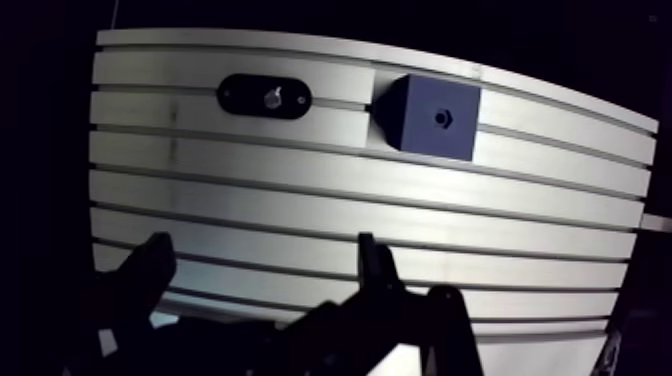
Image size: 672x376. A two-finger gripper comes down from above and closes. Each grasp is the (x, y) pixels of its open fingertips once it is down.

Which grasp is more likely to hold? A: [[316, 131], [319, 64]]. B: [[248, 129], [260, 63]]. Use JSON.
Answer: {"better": "B", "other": "slips"}

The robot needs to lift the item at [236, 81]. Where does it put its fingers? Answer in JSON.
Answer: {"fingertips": [[255, 135], [268, 58]]}

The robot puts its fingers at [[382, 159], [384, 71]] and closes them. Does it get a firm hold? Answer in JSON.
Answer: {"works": false, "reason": "slips"}

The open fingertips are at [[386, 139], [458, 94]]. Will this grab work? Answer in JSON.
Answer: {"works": false, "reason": "finger_hits_object"}

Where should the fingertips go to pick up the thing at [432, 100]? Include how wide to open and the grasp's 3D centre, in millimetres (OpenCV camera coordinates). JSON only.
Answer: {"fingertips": [[417, 159], [428, 73]], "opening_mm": 90, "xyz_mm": [93, -84, 378]}

